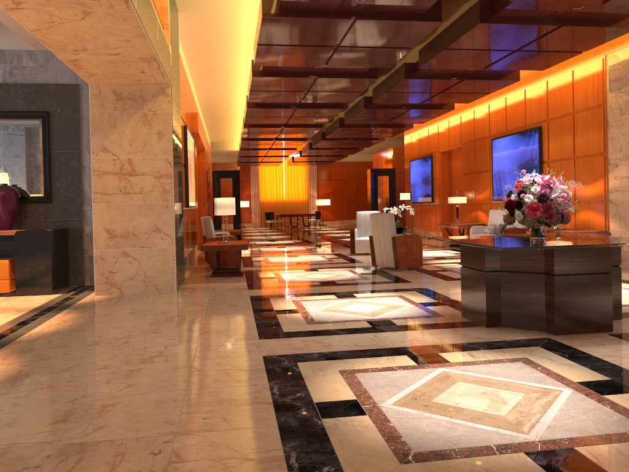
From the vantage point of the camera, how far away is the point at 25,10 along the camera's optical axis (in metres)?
4.42

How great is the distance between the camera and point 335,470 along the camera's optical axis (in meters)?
2.25

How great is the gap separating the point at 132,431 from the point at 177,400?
444mm

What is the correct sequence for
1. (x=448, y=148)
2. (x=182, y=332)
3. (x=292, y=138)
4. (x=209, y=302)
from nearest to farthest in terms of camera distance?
1. (x=182, y=332)
2. (x=209, y=302)
3. (x=448, y=148)
4. (x=292, y=138)

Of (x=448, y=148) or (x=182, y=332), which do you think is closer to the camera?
(x=182, y=332)

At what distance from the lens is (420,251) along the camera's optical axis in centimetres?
909

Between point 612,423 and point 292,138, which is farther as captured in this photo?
point 292,138

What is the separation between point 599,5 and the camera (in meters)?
6.40

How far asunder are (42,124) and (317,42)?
4176 mm

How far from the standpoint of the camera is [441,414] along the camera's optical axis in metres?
2.83

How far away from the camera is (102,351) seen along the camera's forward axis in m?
4.26

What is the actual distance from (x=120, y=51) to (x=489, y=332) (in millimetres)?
4512

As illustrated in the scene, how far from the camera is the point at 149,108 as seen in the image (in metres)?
7.15

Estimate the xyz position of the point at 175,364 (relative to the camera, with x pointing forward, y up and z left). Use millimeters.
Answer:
(3858, -1062, 986)

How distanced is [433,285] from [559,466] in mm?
5105

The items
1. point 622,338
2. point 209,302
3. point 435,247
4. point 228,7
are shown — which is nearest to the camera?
point 622,338

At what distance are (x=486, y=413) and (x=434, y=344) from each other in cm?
142

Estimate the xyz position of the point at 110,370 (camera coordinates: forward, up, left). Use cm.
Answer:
(373, -107, 139)

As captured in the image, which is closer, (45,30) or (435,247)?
(45,30)

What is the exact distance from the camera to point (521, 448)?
2415 millimetres

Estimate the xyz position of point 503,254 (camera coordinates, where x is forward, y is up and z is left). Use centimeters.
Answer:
(476, -35, -165)

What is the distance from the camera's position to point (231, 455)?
2409 millimetres

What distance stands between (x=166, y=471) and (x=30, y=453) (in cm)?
70
